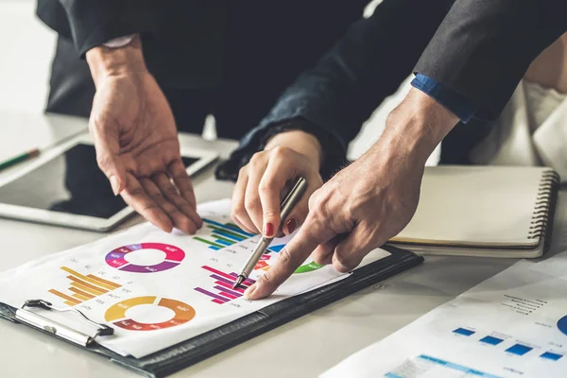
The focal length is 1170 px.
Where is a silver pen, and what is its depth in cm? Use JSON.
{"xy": [267, 240], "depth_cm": 119.7}
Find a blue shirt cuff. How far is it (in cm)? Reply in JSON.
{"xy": [446, 97], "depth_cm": 112.3}
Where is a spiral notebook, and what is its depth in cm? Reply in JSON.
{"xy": [483, 213], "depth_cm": 129.6}
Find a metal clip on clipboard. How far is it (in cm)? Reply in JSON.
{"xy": [58, 326], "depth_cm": 106.0}
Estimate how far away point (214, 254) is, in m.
1.219
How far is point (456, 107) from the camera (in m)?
1.128
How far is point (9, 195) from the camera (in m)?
1.409
